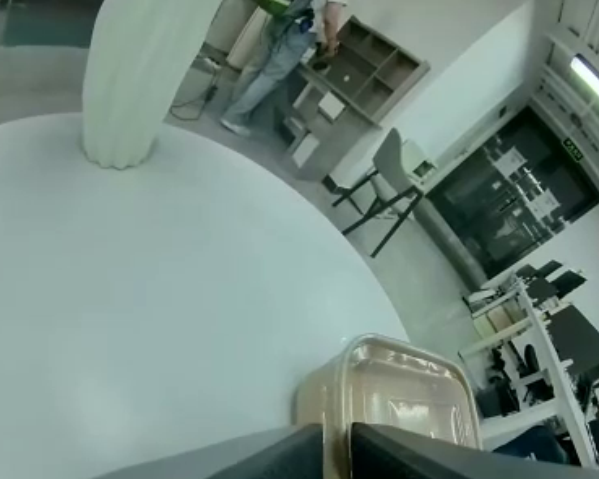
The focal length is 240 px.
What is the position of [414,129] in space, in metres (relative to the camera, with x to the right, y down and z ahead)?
(1.061, -1.120, 2.237)

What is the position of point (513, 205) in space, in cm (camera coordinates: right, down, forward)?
(370.5, -83.5, 349.9)

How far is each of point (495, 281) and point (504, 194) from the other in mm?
1617

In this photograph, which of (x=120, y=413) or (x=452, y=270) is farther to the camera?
(x=452, y=270)

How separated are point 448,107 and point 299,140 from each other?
4.976ft

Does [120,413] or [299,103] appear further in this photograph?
[299,103]

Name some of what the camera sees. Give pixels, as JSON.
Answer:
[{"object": "white tabletop", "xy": [65, 317]}, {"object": "container", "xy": [405, 400]}]

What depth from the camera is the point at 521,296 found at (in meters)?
1.954

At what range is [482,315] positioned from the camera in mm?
2616

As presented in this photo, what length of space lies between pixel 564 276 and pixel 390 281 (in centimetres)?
188.5

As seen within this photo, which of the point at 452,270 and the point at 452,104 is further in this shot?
the point at 452,270

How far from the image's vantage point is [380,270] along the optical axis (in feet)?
6.782

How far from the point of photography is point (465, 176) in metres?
3.970

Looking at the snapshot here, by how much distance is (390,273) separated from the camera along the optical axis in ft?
7.037

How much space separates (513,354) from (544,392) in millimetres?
1578

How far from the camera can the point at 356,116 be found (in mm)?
1896

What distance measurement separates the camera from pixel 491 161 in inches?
144.68

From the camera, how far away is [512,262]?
11.618 ft
